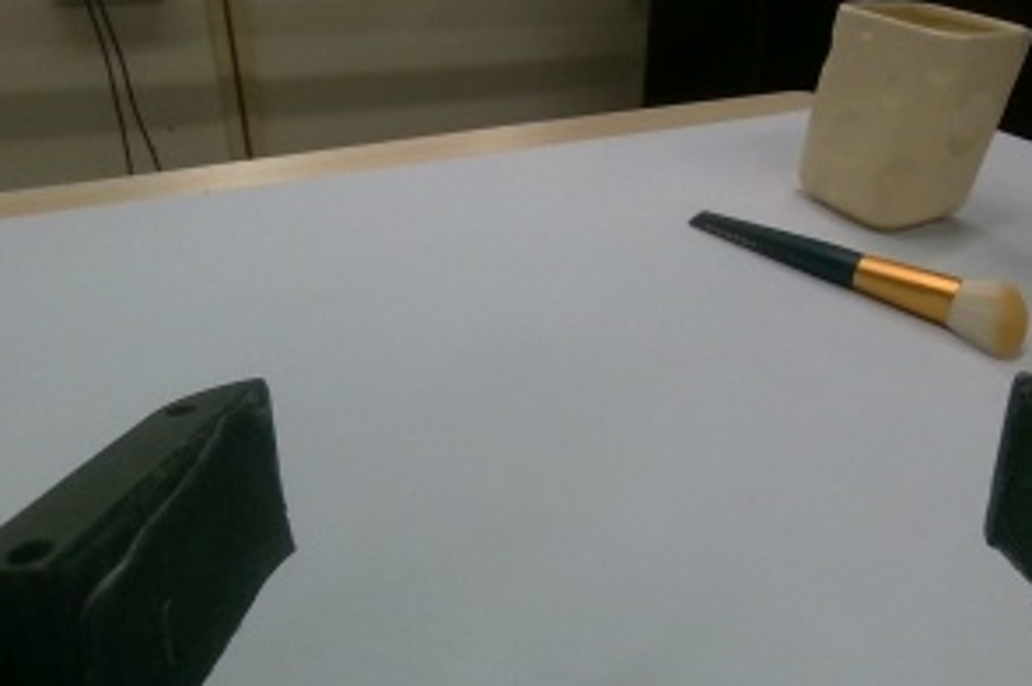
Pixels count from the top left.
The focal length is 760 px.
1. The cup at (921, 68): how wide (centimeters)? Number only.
10
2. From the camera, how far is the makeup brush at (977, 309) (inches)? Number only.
13
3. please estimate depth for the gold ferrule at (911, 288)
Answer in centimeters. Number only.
35
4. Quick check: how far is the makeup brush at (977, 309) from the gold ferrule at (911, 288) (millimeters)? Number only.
30
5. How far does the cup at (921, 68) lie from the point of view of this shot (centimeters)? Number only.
38
